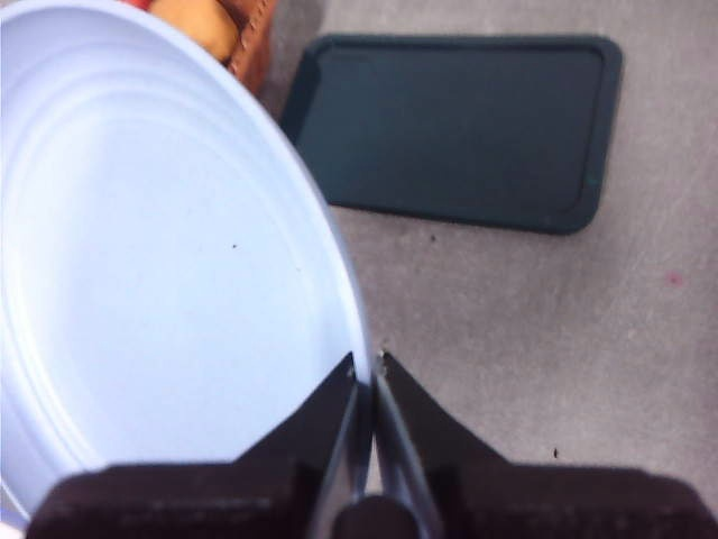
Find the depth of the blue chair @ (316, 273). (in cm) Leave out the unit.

Not in view.

What's the distance from my viewpoint to the black tray @ (449, 128)? (in cm) Leave out the unit.

40.8

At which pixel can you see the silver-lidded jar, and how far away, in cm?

Not in view.

Does this frame include the plate?

Yes.

